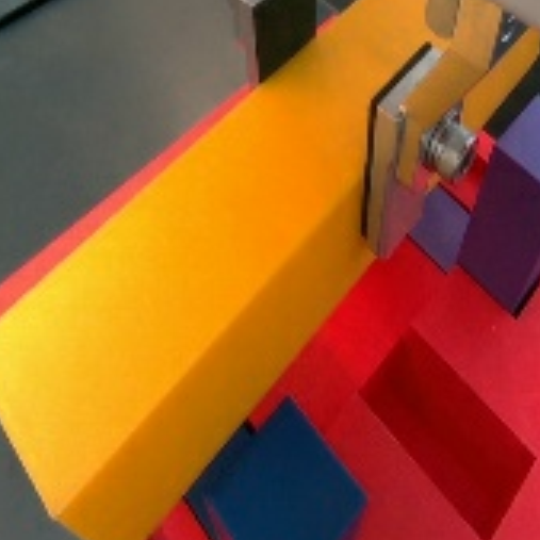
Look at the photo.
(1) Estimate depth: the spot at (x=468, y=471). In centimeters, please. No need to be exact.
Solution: 22 cm.
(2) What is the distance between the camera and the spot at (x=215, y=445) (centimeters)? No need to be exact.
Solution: 12 cm.
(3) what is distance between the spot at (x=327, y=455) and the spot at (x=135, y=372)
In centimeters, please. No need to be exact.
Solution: 6 cm.
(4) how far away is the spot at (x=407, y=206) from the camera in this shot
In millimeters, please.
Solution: 126 mm.
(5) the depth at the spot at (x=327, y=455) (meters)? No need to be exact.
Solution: 0.13 m.
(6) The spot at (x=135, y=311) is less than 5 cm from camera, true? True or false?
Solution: False.
